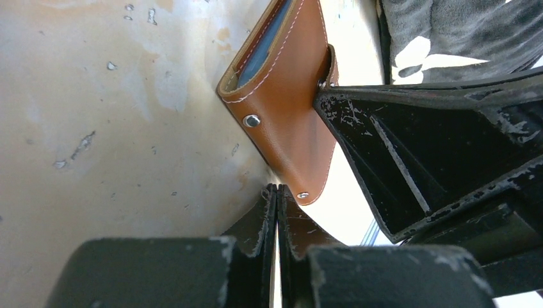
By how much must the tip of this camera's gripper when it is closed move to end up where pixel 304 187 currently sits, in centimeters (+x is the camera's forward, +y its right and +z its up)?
(0.9, 1.6, 0.0)

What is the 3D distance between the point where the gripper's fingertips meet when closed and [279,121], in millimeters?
43

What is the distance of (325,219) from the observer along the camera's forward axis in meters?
0.261

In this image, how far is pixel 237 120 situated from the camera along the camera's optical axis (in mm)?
114

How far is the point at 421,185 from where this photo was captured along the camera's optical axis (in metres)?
0.108

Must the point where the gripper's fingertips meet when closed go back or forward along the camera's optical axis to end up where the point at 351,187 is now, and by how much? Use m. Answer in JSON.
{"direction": "forward", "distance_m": 0.187}

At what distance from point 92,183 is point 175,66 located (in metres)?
0.041

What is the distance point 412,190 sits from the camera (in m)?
0.110

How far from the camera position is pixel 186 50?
0.290ft

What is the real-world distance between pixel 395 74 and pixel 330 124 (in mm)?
294

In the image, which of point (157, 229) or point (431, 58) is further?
point (431, 58)

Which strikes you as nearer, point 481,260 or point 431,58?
point 481,260

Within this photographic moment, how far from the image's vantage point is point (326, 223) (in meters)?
0.270

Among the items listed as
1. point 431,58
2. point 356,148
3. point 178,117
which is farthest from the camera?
point 431,58

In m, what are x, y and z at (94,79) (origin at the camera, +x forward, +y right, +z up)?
(0.066, -0.044, 0.018)

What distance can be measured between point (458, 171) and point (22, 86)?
127 millimetres

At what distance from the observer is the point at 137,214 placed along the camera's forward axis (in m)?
0.082

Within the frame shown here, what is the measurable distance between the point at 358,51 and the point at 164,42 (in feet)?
0.773

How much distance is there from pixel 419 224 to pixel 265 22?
0.102 metres

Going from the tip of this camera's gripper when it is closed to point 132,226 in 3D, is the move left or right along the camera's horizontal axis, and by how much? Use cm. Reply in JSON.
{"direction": "left", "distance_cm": 4.2}

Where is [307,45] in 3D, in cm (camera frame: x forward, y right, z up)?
(13.1, 1.5, 5.1)

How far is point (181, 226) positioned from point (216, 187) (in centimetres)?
2.1

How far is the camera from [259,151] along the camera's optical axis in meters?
0.137

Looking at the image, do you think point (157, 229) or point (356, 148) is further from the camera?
point (356, 148)

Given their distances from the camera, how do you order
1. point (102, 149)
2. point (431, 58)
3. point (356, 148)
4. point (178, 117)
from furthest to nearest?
1. point (431, 58)
2. point (356, 148)
3. point (178, 117)
4. point (102, 149)

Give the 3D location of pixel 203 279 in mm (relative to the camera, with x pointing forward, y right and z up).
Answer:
(31, -8, -14)

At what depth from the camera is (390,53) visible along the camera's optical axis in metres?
0.338
